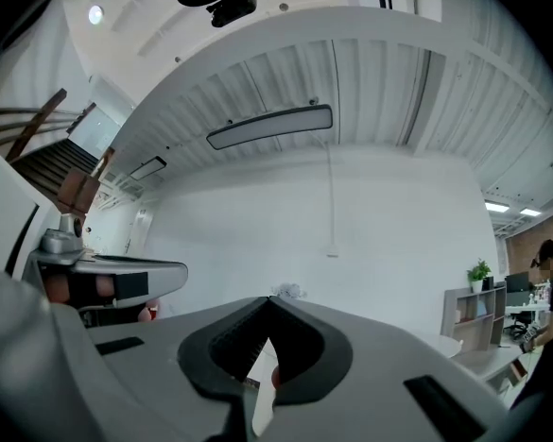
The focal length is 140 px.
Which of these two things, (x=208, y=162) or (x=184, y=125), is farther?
(x=208, y=162)

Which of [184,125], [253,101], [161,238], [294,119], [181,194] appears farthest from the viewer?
[181,194]

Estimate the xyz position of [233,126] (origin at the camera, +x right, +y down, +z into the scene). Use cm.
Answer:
(-38.1, -87.9, 115.1)

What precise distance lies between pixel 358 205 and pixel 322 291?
81.6 cm

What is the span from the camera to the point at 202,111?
129.5 cm

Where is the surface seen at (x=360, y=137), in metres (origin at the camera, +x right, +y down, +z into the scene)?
(0.977, -0.970, 1.406)

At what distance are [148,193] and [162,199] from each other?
38.87 inches

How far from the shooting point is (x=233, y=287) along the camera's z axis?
1.242 m

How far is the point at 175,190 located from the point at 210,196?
107.0 cm

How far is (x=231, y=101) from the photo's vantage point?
1.195 metres

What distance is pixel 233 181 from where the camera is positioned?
182.1cm

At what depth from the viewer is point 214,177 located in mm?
2010

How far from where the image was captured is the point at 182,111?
4.149 ft

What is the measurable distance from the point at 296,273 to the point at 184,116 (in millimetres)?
2148

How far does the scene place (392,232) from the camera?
102.9 centimetres

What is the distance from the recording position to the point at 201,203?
1.855 metres

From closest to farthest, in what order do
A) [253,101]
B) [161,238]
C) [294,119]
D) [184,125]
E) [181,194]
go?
[294,119] → [253,101] → [184,125] → [161,238] → [181,194]

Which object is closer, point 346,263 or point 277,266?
point 346,263

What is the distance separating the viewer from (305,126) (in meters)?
1.064

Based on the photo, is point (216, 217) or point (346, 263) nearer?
point (346, 263)

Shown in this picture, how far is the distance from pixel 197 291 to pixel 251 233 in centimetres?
89.6

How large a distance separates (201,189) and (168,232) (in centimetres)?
85.2

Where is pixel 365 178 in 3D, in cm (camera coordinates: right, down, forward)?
(89.2, -42.5, 129.3)
